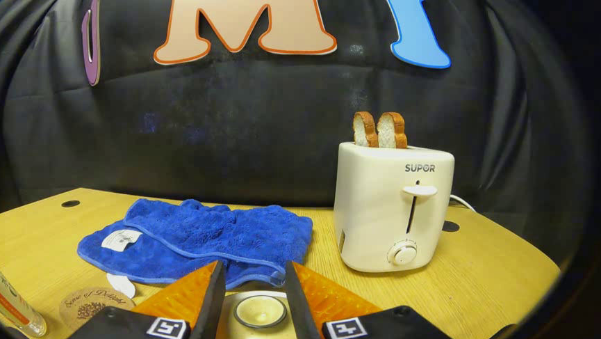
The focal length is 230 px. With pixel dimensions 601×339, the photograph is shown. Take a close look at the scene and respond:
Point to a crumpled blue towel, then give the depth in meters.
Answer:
(205, 238), 0.266 meters

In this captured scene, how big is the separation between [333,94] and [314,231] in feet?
0.966

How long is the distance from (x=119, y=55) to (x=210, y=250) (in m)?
0.533

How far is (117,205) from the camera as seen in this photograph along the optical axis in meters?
0.394

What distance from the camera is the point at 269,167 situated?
0.450 m

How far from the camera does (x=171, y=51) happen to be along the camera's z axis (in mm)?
339

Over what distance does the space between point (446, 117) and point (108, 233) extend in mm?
714

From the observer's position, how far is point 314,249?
321 millimetres

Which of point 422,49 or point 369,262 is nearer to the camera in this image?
point 369,262

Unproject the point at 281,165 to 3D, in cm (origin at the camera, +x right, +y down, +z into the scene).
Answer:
(-3.8, -1.0, 44.9)

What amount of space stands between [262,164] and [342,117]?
0.633ft

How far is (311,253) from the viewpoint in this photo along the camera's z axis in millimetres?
310

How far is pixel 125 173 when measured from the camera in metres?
0.438

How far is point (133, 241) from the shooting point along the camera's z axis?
9.81 inches

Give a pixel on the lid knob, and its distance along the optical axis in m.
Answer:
(259, 311), 0.098 m

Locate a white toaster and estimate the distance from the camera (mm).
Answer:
(392,210), 222 mm

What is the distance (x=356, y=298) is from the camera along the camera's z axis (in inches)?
3.63

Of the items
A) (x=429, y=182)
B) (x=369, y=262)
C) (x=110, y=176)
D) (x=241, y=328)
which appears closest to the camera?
(x=241, y=328)

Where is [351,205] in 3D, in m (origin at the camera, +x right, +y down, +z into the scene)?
(0.061, 0.047, 0.256)

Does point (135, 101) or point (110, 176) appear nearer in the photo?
point (135, 101)
